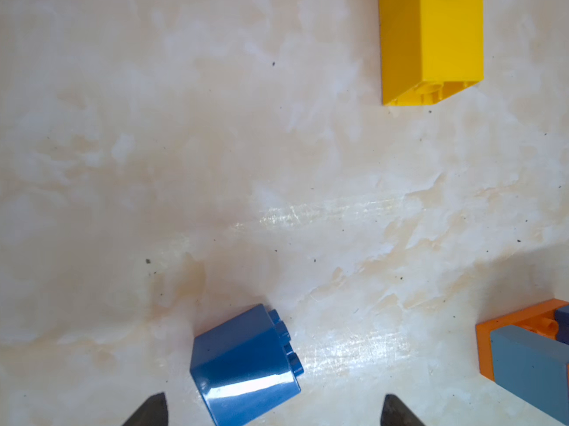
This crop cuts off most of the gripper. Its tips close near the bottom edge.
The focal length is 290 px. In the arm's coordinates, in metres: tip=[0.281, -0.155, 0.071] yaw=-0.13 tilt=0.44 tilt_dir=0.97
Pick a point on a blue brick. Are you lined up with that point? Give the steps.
Blue brick: pixel (244, 371)
Where the gripper would land: (260, 366)
Gap right in the image ≈ -0.007 m
Gap up in the image ≈ -0.001 m
Image right, in the arm's axes = (cos(yaw), sin(yaw)) = (cos(-0.13), sin(-0.13)) = (0.992, -0.130)
Image up, in the arm's axes = (-sin(yaw), cos(yaw)) = (0.130, 0.992)
Move = gap right * image right + gap up * image up = -0.007 * (0.992, -0.130) + (-0.001) * (0.130, 0.992) = (-0.007, 0.000) m
New position = tip + move = (0.281, -0.155) + (-0.007, 0.000) = (0.274, -0.155) m
Distance to move = sqrt((-0.007)^2 + 0.000^2) = 0.007 m
Lined up (within 0.02 m)? 0.007 < 0.02, so yes
